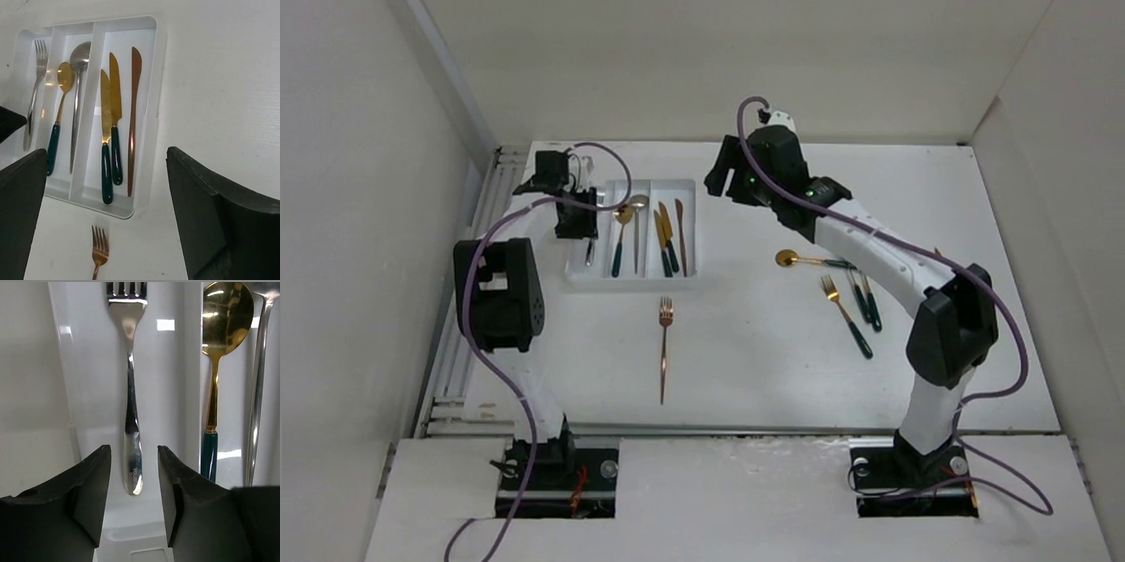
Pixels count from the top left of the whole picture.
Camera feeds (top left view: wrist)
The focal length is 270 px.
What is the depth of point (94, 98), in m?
0.412
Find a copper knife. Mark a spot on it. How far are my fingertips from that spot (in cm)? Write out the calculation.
Where the fingertips would meet: pixel (106, 153), depth ~ 14.9 cm
Copper knife: pixel (133, 117), depth ~ 37.9 cm
Ahead = object depth - fingertip depth = 37.9 - 14.9 = 23.0 cm
Right of the fingertips ~ 3.0 cm
Down from the fingertips ~ -2.0 cm
Distance = sqrt(ahead**2 + right**2 + down**2) = sqrt(23.0**2 + 3.0**2 + (-2.0)**2) = 23.3 cm
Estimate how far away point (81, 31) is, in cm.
43.2
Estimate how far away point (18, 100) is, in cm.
48.5
